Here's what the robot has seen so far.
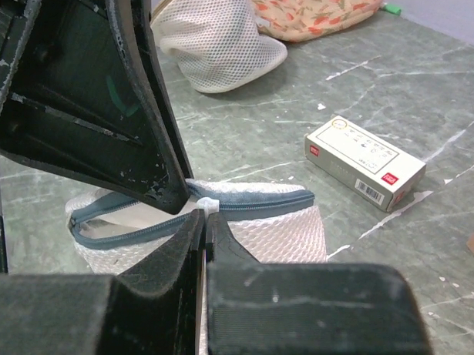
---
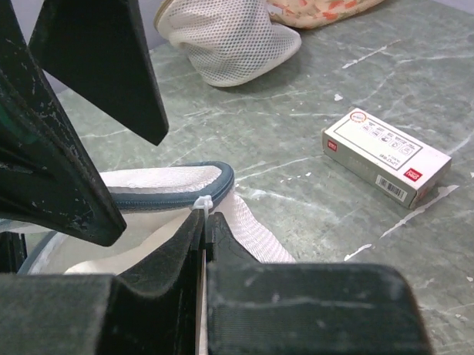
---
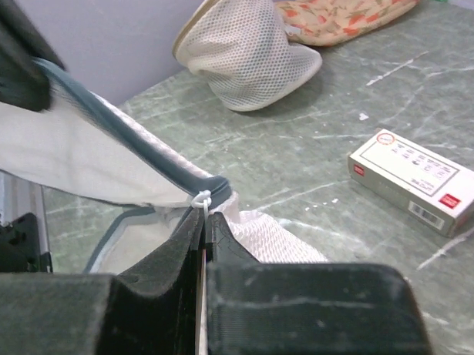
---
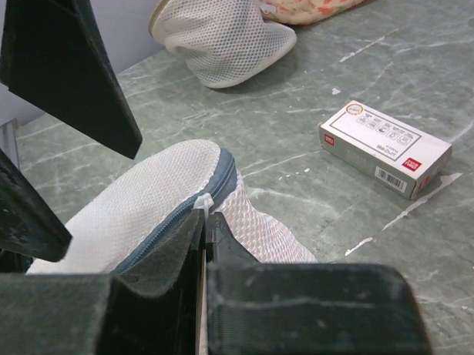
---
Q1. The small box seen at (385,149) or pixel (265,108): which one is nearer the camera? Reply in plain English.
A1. The small box seen at (385,149) is closer to the camera.

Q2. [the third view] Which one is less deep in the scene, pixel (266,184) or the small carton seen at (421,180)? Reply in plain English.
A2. It looks like the small carton seen at (421,180) is nearer.

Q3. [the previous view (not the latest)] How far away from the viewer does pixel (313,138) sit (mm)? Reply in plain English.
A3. Approximately 433 millimetres.

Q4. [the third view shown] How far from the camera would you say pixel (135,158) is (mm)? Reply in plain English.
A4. I'd estimate 132 millimetres.

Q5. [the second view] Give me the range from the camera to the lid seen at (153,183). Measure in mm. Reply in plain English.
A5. It's roughly 152 millimetres from the lens.

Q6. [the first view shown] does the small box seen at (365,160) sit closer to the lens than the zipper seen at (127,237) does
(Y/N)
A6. N

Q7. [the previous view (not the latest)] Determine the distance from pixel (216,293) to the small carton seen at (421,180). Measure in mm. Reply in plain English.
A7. About 333 millimetres.

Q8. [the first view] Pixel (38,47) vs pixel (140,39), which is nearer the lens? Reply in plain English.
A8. Pixel (38,47), I think.

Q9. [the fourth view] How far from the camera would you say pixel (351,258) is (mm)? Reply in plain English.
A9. 305 millimetres, roughly.

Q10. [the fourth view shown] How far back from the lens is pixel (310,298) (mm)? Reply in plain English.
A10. I'd say 32 millimetres.

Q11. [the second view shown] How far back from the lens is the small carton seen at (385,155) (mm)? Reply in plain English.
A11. It's 339 millimetres away.

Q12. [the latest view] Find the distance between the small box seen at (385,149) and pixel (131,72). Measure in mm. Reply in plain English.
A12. My estimate is 458 millimetres.

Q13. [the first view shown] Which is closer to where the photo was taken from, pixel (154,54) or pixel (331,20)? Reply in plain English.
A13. It looks like pixel (154,54) is nearer.

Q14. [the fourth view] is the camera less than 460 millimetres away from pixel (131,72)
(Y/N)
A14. N

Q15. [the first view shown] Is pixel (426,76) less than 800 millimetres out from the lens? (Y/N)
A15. Y

